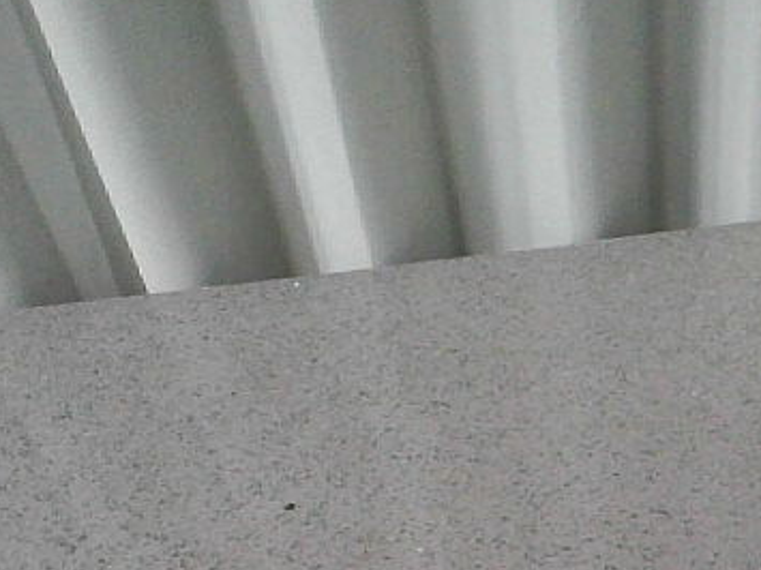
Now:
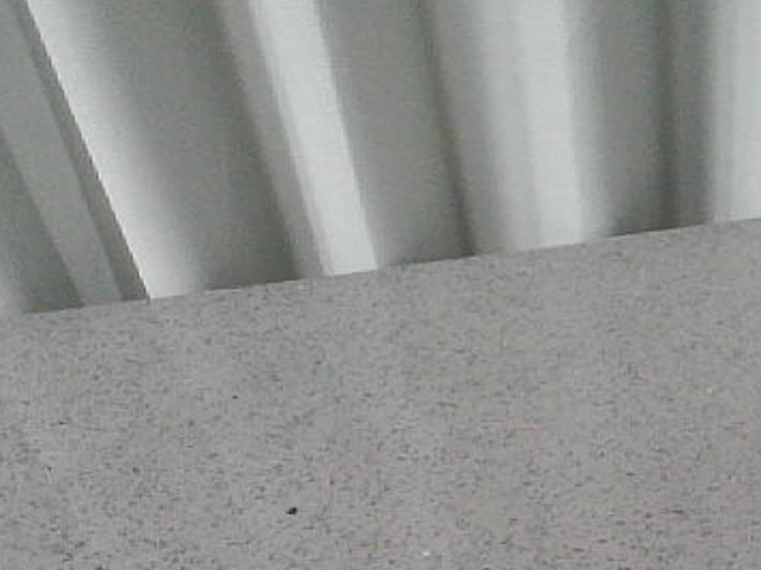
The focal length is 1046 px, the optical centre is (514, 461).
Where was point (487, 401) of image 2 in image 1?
[479, 401]
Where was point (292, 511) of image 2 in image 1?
[290, 506]
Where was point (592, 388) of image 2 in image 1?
[581, 389]
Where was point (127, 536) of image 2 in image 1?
[128, 530]
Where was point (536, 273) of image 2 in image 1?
[528, 273]
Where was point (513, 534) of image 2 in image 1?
[504, 532]
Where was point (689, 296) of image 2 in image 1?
[676, 299]
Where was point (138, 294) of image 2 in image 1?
[136, 290]
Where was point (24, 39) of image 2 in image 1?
[26, 38]
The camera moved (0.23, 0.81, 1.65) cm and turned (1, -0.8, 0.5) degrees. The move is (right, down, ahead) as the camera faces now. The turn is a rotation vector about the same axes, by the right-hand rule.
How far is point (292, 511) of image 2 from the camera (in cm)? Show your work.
In image 1: (290, 506)
Lens distortion: small
With the camera's turn undone = (290, 506) rotated by (-1, 0.8, -0.5) degrees = (306, 526)
Shift in y = 526 − 511 = 15 px
Pixels from centre = 526 − 461 = 65 px
Depth = (focal length × move down − pixels from centre × move ahead) ÷ shift = (1046 × 0.81 − 65 × 1.65) ÷ 15 = (847.26 − 107.25) ÷ 15 = 740.01 ÷ 15 = 49.3 cm
